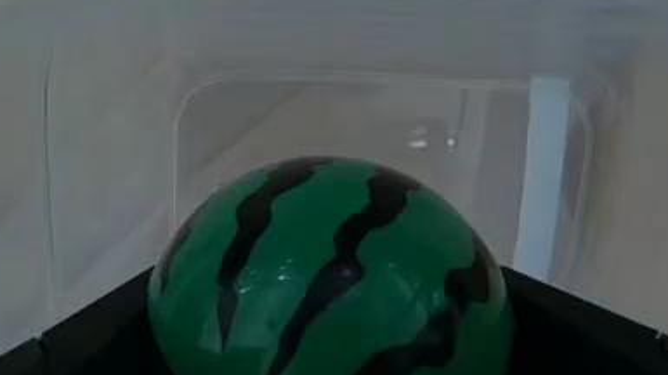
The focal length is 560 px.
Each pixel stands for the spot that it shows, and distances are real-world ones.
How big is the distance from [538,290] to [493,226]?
87 mm

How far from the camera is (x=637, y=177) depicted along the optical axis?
0.602 feet

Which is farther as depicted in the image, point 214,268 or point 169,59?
point 169,59

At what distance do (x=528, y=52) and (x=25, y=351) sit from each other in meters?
0.150

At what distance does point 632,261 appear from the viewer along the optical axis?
0.190 metres

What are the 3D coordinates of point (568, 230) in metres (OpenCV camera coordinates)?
(0.073, 0.013, 0.183)

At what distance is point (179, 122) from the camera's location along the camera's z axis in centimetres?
16.2

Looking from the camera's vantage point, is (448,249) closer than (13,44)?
Yes

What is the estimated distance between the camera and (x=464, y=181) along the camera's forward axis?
17.5 cm

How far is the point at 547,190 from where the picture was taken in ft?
0.587

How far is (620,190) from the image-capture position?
18.4 centimetres

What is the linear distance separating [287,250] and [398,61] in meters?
0.101

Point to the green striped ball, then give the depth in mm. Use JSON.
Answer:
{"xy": [330, 322], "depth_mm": 74}

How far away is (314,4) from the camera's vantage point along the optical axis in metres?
0.158

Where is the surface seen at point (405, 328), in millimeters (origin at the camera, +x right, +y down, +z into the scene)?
(9, 18, 74)

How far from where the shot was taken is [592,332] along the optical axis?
0.078 metres

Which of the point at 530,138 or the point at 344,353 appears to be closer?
the point at 344,353

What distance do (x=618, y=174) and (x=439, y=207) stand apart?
0.119 m
